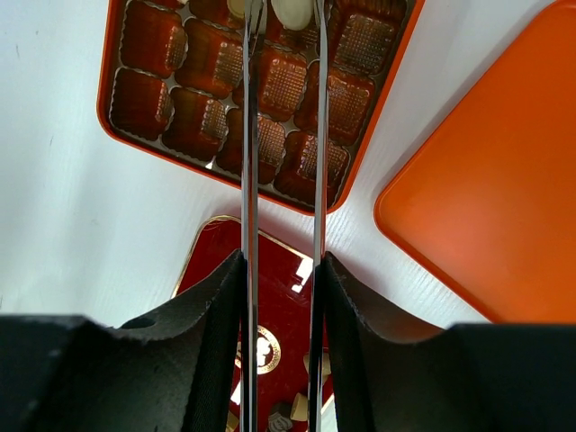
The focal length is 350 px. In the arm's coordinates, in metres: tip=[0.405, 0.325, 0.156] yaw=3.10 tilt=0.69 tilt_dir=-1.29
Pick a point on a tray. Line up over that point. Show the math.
Tray: at (171, 96)
Where the gripper would land: (315, 217)
Offset right in the image ≈ -0.101 m
Offset up in the image ≈ 0.075 m
Image right, in the arm's axes = (cos(yaw), sin(yaw)) = (cos(3.10), sin(3.10)) = (-0.999, 0.042)
Image up, in the arm's axes = (-sin(yaw), cos(yaw)) = (-0.042, -0.999)
Move = offset right * image right + offset up * image up = -0.101 * (-0.999, 0.042) + 0.075 * (-0.042, -0.999) = (0.098, -0.079) m
Goal = tip + move = (0.405, 0.325) + (0.098, -0.079) = (0.503, 0.246) m
Length of the move = sqrt(0.098^2 + (-0.079)^2) = 0.126 m
Already lined up (within 0.02 m)? 0.126 >= 0.02, so no
